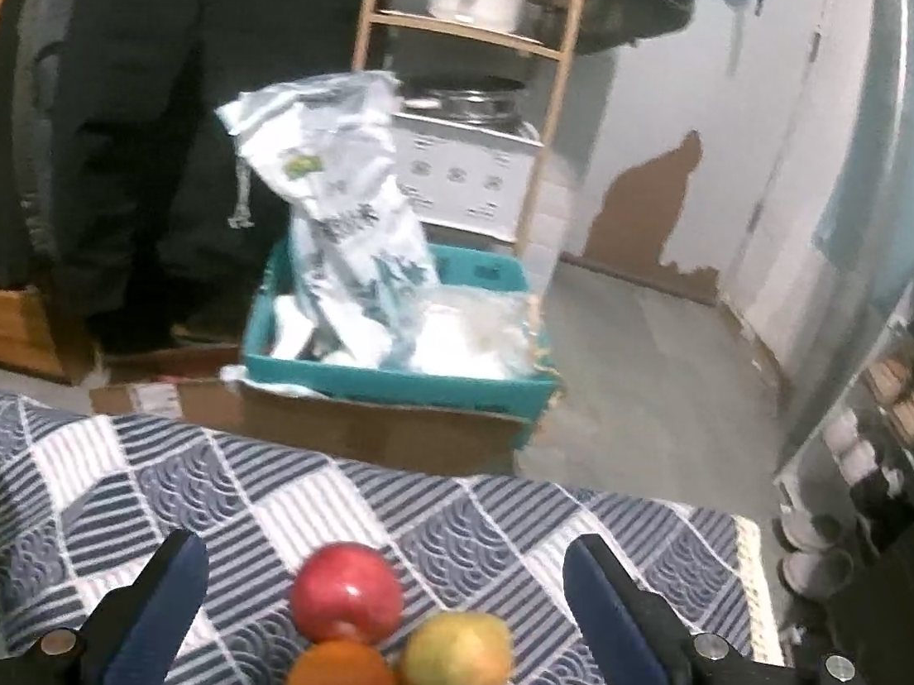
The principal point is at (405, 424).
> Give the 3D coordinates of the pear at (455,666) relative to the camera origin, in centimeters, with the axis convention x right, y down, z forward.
(4.0, 15.0, 26.3)
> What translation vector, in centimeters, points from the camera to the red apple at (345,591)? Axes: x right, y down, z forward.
(-2.3, 10.9, 28.3)
